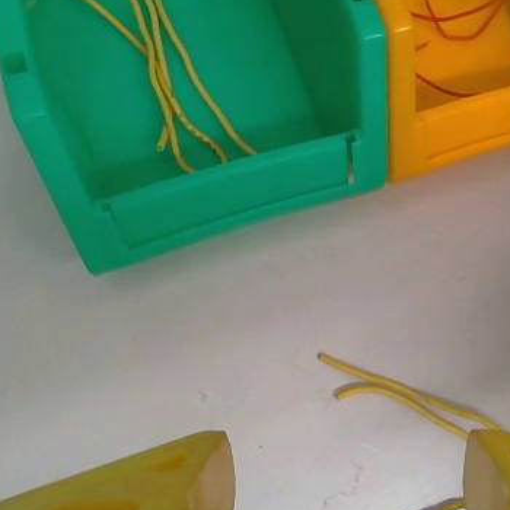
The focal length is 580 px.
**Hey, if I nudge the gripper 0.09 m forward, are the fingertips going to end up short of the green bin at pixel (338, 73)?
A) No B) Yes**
B

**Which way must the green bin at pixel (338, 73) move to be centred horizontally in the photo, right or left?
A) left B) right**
A

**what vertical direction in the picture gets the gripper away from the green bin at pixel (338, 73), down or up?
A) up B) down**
B

